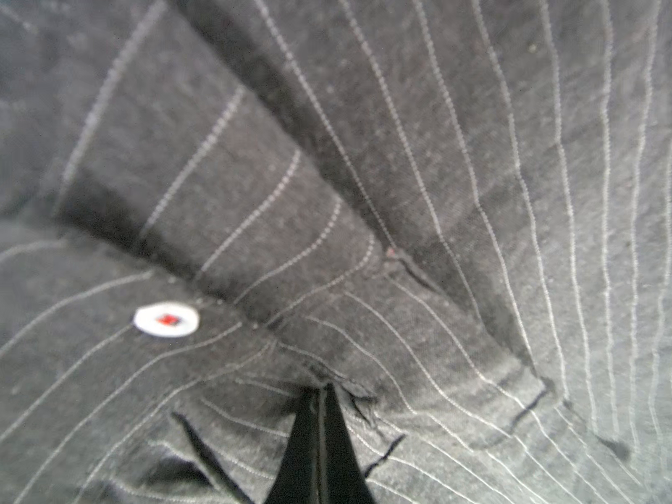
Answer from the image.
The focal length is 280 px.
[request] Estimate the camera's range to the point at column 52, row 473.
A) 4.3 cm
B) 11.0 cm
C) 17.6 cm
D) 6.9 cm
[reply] D)
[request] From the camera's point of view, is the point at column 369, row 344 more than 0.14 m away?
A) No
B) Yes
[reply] A)
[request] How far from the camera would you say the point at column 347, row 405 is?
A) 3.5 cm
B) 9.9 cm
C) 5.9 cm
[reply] B)
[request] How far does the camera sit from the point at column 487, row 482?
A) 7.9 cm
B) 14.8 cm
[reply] B)
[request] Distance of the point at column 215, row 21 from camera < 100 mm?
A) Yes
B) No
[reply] A)
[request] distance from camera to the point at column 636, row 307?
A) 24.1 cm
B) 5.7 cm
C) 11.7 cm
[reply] C)
